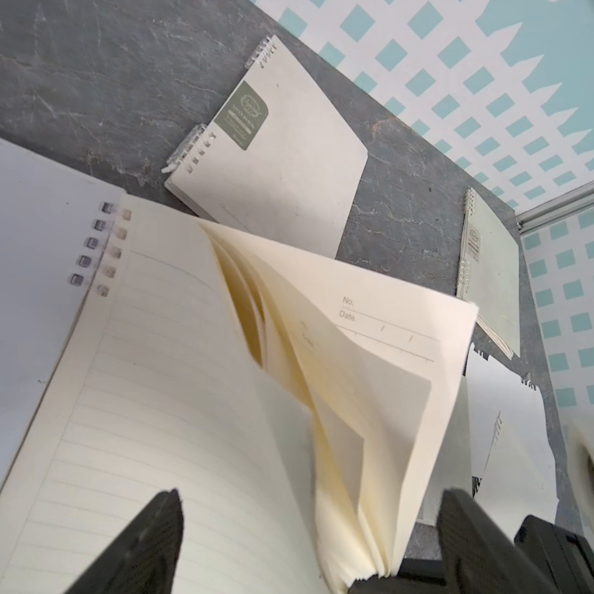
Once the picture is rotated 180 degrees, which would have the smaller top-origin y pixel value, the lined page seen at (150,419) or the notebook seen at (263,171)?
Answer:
The lined page
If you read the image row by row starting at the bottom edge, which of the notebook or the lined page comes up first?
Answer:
The lined page
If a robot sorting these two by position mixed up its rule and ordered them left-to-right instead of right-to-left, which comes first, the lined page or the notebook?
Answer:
The lined page
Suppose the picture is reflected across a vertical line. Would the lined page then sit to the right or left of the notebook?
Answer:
Right
